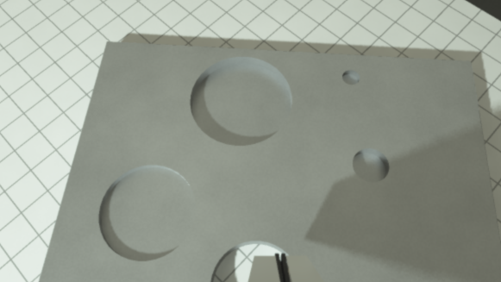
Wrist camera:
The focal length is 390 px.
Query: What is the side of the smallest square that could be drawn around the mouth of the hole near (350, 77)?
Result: 0.3 inches
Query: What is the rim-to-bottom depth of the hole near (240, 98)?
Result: 0.2 inches
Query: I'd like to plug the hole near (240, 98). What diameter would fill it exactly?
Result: 1.9 inches
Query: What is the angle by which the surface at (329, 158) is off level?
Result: 0°
